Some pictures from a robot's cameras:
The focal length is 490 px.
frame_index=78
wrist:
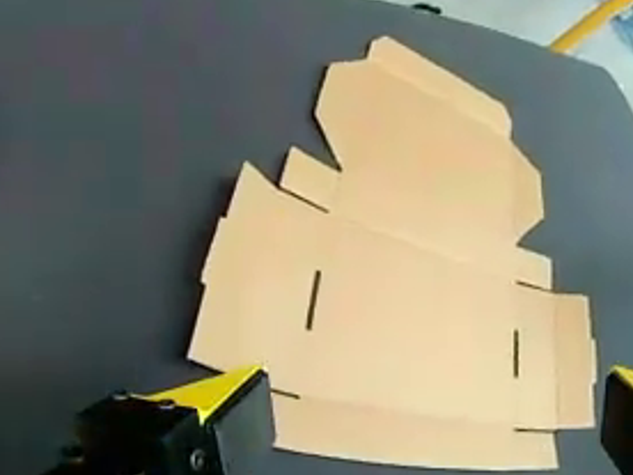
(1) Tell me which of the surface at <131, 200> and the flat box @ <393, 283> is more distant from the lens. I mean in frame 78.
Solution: flat box @ <393, 283>
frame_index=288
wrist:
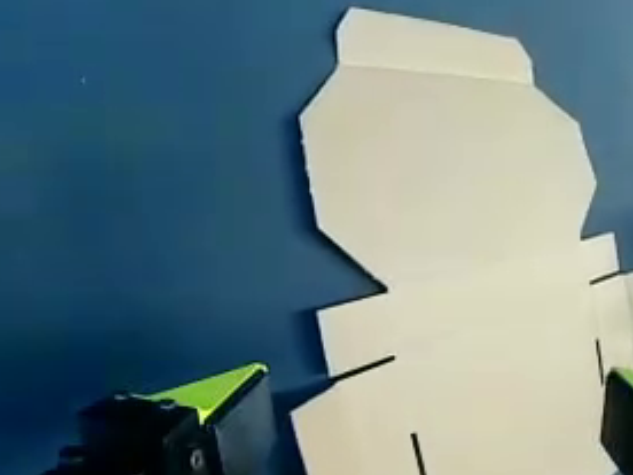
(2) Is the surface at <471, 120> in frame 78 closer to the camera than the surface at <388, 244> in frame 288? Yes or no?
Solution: No.
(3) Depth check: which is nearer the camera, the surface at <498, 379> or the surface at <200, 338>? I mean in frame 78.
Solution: surface at <200, 338>
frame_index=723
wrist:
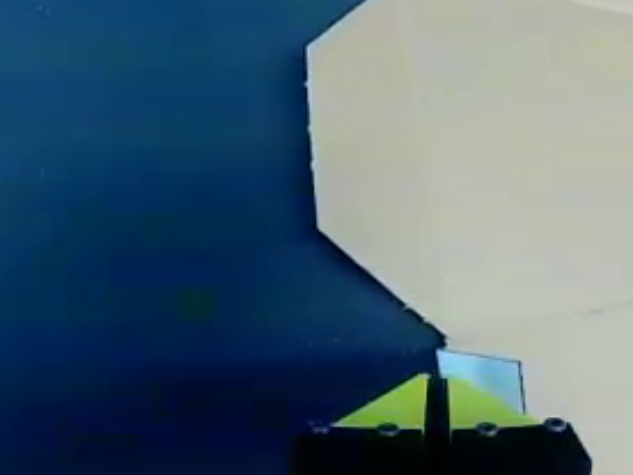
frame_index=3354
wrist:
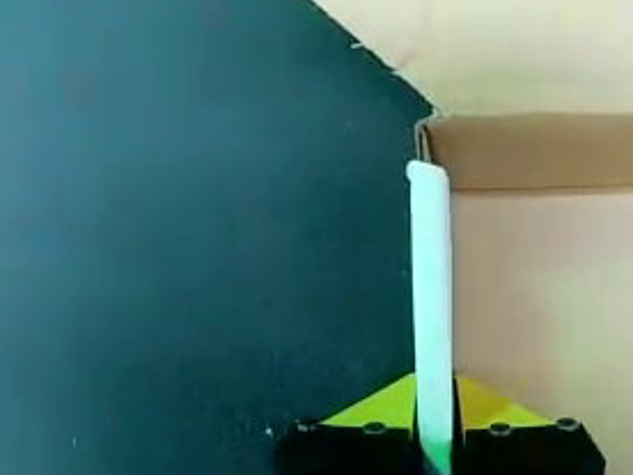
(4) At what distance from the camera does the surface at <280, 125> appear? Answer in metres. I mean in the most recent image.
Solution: 0.142
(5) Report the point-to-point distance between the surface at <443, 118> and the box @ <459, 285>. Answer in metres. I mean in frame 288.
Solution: 0.112
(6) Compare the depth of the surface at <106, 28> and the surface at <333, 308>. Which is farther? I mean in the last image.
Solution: surface at <106, 28>
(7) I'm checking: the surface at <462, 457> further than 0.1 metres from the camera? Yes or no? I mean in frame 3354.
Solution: No.
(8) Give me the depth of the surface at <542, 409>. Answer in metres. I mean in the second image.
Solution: 0.307
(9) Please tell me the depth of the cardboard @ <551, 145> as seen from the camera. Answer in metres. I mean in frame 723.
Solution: 0.162
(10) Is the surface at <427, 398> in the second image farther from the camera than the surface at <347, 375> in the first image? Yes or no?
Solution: No.
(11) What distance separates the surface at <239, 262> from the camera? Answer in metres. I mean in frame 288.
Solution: 0.241
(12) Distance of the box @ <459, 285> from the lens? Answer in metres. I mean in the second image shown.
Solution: 0.293
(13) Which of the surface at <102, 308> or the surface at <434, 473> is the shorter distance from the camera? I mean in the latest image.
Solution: surface at <434, 473>
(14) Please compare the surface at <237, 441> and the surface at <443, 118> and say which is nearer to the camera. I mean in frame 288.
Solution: surface at <237, 441>
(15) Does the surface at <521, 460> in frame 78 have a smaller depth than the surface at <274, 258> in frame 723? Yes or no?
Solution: No.
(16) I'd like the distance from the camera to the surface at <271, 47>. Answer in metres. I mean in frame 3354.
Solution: 0.147
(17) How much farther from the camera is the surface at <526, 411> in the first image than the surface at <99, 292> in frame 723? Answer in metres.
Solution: 0.230
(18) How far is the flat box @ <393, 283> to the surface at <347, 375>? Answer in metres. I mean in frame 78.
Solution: 0.083
